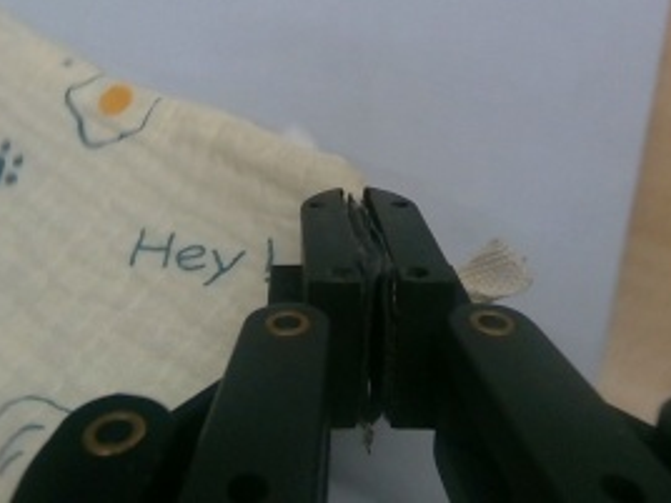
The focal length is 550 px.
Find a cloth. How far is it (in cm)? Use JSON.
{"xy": [28, 213], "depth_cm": 13.8}
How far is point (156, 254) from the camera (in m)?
0.130
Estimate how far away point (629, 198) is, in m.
0.139
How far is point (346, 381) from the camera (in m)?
0.079
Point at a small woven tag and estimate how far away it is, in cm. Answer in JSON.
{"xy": [496, 269], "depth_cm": 11.8}
